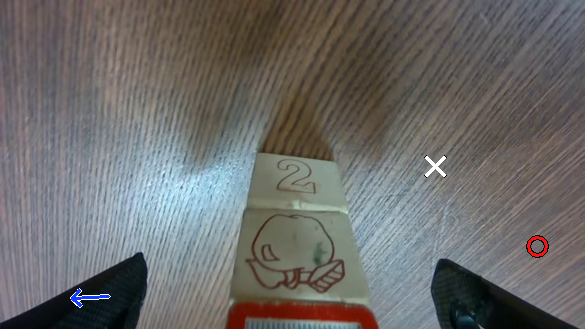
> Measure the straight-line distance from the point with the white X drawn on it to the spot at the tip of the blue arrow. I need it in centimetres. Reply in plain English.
roughly 12.0 centimeters
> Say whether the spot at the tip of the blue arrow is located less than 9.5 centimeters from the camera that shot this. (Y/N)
Y
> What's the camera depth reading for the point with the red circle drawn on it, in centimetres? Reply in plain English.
13.7 centimeters, roughly.
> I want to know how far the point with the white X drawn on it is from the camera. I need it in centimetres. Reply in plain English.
Roughly 11.5 centimeters from the viewpoint.
